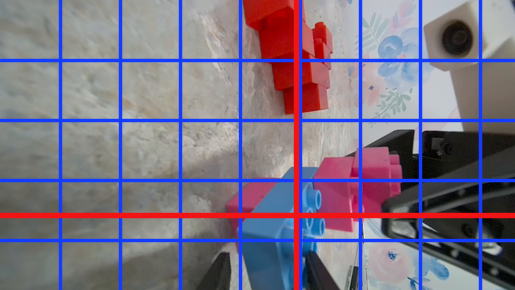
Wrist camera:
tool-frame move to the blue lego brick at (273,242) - Right by 0.2 cm, up by 2.4 cm and back by 1.0 cm
